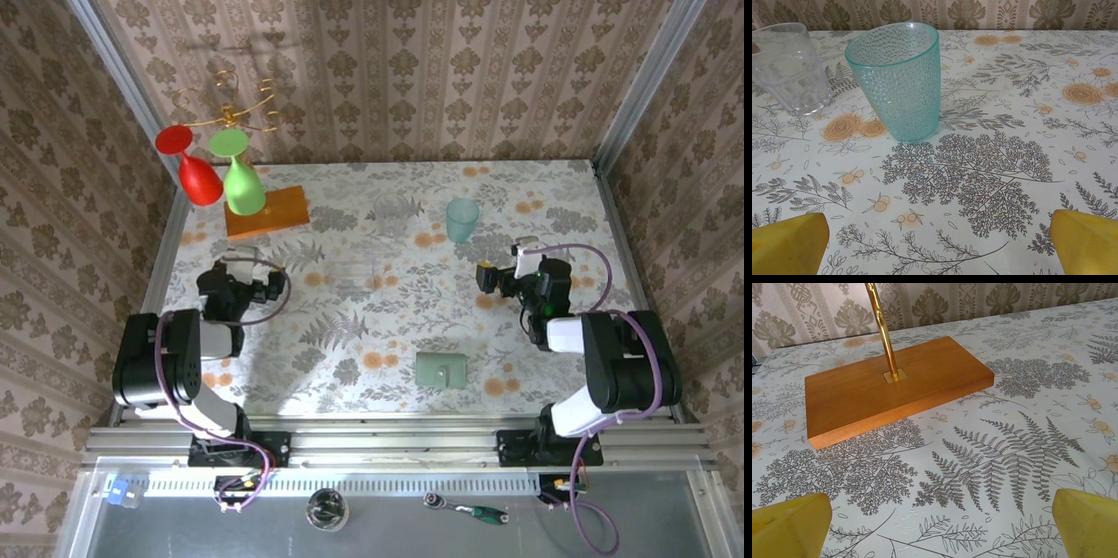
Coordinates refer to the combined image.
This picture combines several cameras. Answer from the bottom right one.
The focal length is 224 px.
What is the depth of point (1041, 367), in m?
0.294
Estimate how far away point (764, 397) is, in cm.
29.7
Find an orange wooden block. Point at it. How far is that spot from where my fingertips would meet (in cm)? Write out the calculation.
Where the fingertips would meet: at (941, 502), depth ≈ 9.4 cm
Orange wooden block: at (890, 389), depth ≈ 25.6 cm
Forward = object depth - fingertip depth = 25.6 - 9.4 = 16.2 cm
Right of the fingertips ≈ -5.6 cm
Down from the fingertips ≈ -7.0 cm
Total distance = √(forward² + right² + down²) = √(16.2² + (-5.6)² + (-7.0)²) = 18.5 cm
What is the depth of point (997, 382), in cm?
27.9
